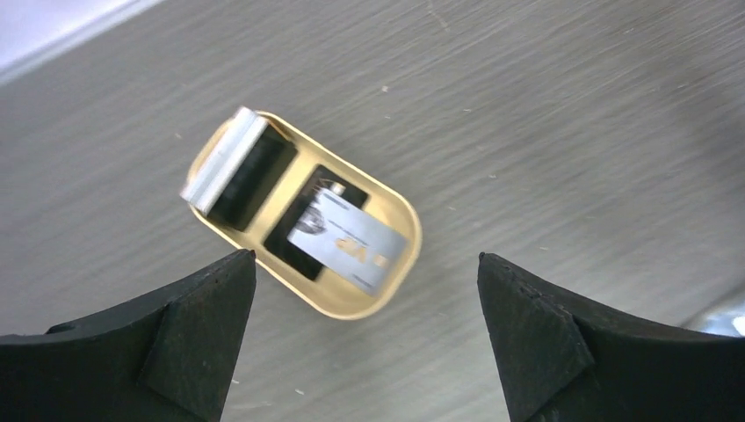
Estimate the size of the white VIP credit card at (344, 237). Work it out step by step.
Real size: about 8.7 cm
Endpoints: (305, 212), (391, 268)
Size in the image = sqrt((391 - 305)^2 + (268 - 212)^2) = 103 px
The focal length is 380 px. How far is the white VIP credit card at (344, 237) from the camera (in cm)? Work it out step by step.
Distance from the camera = focal length * real size / size in the image = 380 * 8.7 / 103 = 32.1 cm
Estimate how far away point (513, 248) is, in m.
0.302
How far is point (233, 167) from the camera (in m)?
0.285
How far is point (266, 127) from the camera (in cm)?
29.3
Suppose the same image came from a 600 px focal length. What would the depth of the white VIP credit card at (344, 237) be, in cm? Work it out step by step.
Distance from the camera = focal length * real size / size in the image = 600 * 8.7 / 103 = 50.7 cm
